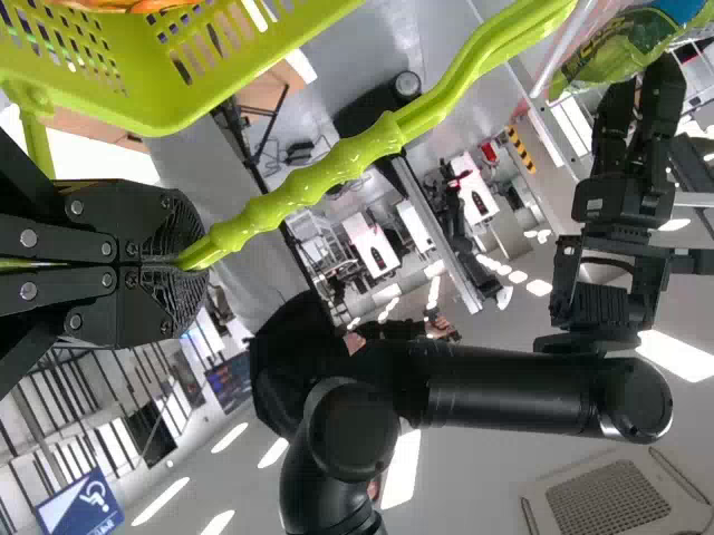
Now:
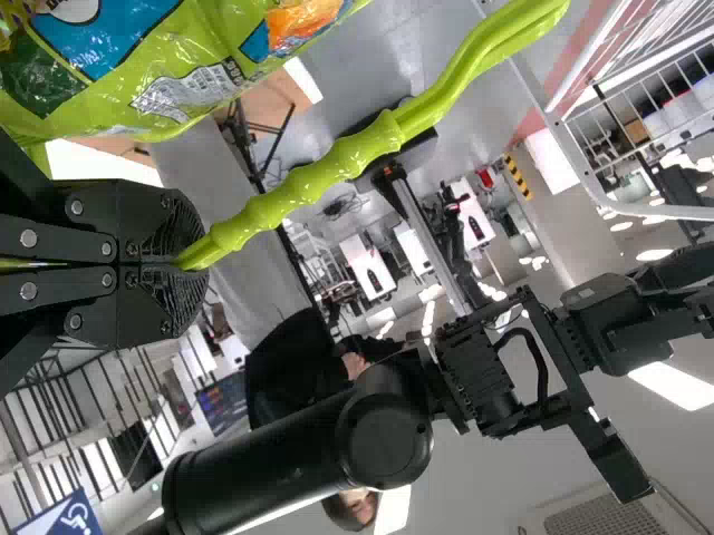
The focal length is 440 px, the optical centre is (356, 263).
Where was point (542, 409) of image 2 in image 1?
moved
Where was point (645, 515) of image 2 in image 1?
[644, 485]
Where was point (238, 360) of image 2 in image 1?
[244, 340]
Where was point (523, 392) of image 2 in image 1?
hidden
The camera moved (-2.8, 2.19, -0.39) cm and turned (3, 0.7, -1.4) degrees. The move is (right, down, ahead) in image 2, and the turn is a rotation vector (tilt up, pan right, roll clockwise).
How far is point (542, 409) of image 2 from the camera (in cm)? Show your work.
Same point in image 1: it moved, so can't triangulate
Depth ≈ 34.1 cm
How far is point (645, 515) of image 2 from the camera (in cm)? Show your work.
Same point in image 1: (644, 485)
Lens distortion: small
Corrected for the turn = (644, 485) rotated by (-3, -0.7, 1.4) degrees = (639, 520)
Shift in x = 639 - 645 = -6 px, too small to triangulate
Depth ≈ 219.8 cm
